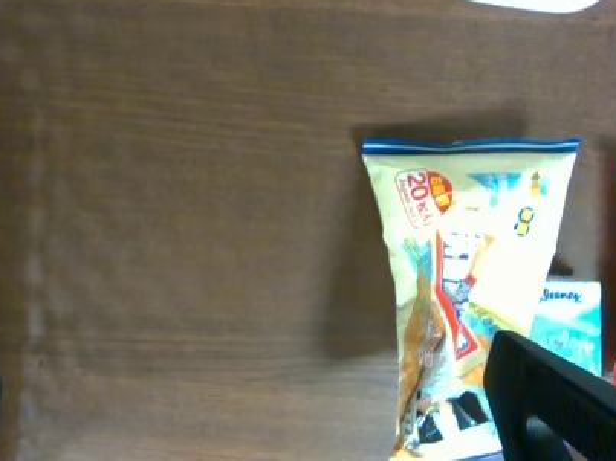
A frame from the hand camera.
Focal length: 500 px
> What distance lies between the yellow snack bag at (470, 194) and the tips of the gripper, in metres?
0.273
